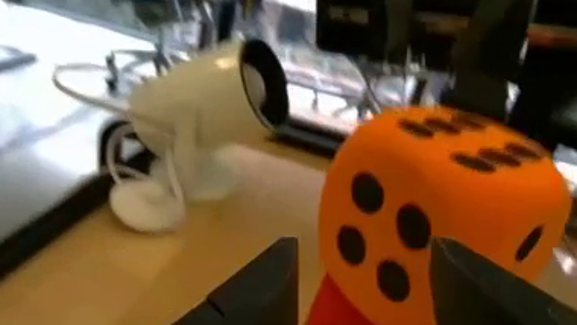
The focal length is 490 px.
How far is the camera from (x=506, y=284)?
0.259 feet

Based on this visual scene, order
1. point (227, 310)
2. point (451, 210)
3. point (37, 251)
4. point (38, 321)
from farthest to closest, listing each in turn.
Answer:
1. point (37, 251)
2. point (38, 321)
3. point (451, 210)
4. point (227, 310)

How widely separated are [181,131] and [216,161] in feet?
0.361

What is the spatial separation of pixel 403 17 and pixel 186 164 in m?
0.291

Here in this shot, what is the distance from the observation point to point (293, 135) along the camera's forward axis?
0.728 metres

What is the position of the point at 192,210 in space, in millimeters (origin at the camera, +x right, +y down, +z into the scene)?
(-103, 52, 536)

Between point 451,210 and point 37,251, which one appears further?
point 37,251

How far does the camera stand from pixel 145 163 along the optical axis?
588 mm

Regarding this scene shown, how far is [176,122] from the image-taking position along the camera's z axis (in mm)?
525

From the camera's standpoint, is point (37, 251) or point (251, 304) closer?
point (251, 304)

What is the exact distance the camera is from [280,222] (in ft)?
1.792

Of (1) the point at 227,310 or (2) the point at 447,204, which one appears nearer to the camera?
(1) the point at 227,310

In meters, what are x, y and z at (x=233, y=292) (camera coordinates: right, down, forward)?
(-0.009, 0.021, 0.078)

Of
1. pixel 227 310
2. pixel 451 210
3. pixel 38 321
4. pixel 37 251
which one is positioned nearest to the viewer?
pixel 227 310

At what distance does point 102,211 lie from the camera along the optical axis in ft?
1.665

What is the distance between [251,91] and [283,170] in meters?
0.149

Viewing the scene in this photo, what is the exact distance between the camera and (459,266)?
0.087 meters

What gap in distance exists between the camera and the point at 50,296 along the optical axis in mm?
390

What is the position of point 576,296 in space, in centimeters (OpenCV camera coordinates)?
(32.3, 15.1, 52.7)

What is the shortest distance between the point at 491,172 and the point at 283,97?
428 millimetres

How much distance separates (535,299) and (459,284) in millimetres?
15

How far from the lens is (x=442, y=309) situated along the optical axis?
0.094 m

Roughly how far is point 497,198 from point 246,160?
20.85 inches
